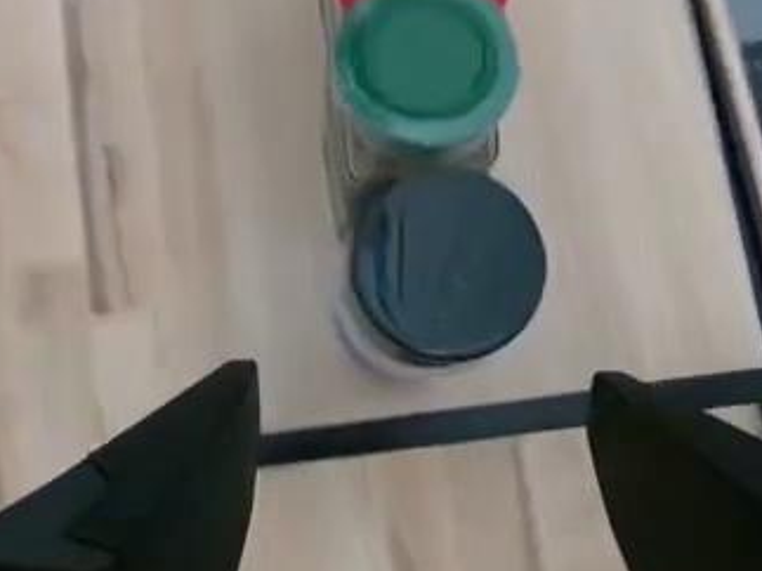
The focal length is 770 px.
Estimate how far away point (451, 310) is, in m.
0.168
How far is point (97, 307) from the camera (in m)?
0.420
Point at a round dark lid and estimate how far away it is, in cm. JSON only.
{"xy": [451, 256], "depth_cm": 17.1}
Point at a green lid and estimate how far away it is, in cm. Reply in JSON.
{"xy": [425, 55], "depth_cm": 18.4}
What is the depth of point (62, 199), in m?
0.431
